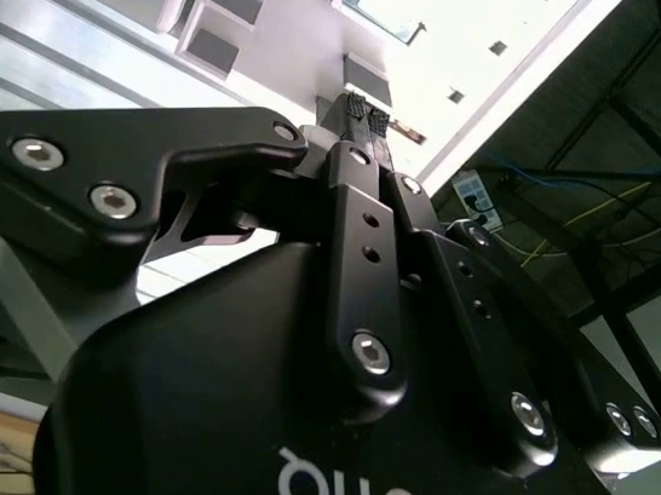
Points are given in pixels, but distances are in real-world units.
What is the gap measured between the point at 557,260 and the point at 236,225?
1579 mm

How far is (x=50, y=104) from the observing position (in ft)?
1.092

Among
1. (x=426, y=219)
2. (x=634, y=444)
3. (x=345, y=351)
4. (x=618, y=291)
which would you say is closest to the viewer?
(x=345, y=351)

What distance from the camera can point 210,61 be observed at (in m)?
0.275

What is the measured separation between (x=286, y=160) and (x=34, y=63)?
294 mm

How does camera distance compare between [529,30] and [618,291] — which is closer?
[529,30]

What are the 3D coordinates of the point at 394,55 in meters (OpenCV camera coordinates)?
(0.041, -0.123, 0.306)

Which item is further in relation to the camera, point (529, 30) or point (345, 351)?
point (529, 30)

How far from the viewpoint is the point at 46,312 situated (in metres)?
0.069

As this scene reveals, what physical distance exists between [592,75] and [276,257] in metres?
1.248

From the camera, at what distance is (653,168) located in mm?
1282

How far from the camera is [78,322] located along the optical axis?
0.068 m

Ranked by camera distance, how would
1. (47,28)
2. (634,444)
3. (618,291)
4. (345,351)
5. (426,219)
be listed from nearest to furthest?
1. (345,351)
2. (634,444)
3. (426,219)
4. (47,28)
5. (618,291)

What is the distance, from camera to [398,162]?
1.205 feet

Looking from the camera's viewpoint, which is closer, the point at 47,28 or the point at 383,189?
the point at 383,189

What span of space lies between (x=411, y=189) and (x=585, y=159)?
4.313 ft

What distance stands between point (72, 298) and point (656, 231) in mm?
1686

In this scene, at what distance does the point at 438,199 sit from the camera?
136.5 centimetres

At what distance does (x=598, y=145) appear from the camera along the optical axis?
1234 mm

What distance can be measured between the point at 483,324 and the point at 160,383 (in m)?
0.060

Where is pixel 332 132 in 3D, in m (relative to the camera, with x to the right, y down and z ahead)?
(0.001, -0.038, 0.159)

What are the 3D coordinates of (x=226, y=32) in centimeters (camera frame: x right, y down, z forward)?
(-6.5, -13.5, 29.3)

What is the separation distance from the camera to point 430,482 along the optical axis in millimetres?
70
